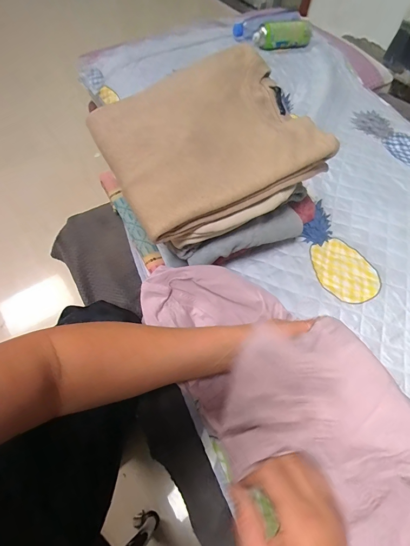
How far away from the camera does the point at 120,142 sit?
0.469 meters

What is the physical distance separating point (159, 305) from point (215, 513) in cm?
28.9

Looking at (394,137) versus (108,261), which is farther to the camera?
(394,137)

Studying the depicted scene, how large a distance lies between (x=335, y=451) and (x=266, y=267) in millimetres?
323

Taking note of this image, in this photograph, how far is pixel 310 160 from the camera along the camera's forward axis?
440mm

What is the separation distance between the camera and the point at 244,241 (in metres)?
0.494

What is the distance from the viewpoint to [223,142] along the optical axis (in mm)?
447

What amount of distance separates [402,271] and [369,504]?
0.399 metres

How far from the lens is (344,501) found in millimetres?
356

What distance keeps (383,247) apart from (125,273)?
1.686ft

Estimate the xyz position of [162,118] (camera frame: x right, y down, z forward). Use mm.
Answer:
(-66, -241, 470)

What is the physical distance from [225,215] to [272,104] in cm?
21.9

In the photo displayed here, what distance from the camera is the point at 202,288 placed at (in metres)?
0.478

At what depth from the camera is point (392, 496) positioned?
14.66 inches

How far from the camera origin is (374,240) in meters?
0.615

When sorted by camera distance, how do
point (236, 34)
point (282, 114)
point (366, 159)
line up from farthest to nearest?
point (236, 34) → point (366, 159) → point (282, 114)

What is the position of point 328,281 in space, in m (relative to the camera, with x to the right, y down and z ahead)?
(0.228, 0.016, 0.556)

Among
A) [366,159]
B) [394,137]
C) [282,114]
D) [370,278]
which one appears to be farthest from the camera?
[394,137]

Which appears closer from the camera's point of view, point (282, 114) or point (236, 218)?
point (236, 218)

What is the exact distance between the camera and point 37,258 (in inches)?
46.90

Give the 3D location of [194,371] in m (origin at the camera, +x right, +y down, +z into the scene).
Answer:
(-0.013, 0.119, 0.366)

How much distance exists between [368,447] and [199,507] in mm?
236

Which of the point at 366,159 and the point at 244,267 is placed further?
the point at 366,159
